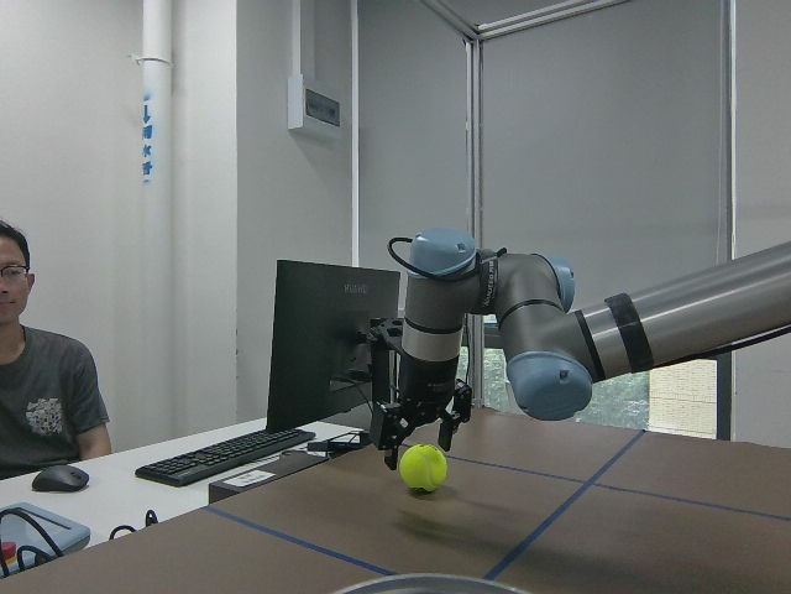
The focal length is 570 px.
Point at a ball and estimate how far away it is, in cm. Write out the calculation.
Location: (424, 464)
Opposite edges: (422, 444), (422, 490)
Size in pixels = 490 - 444 = 46 px
Actual size ≈ 6.3 cm
Distance = focal length * actual size / size in pixels = 570 * 6.3 / 46 = 78.1 cm
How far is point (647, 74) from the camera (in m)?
2.23
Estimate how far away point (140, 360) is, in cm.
243.1
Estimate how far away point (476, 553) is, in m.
0.64
